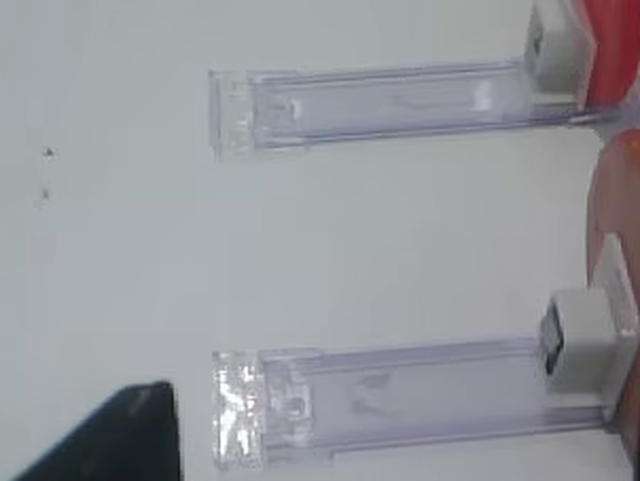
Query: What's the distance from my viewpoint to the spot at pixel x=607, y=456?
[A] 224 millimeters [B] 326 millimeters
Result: B
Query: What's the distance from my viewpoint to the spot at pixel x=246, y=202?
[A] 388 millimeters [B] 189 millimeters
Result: A
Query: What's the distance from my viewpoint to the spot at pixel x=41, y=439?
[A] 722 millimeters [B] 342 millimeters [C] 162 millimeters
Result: B
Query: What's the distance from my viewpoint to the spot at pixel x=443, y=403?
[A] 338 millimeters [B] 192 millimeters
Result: A
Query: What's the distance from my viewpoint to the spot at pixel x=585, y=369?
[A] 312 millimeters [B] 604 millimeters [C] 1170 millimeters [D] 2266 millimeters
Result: A
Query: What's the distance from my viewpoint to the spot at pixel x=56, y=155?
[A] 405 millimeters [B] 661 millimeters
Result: A
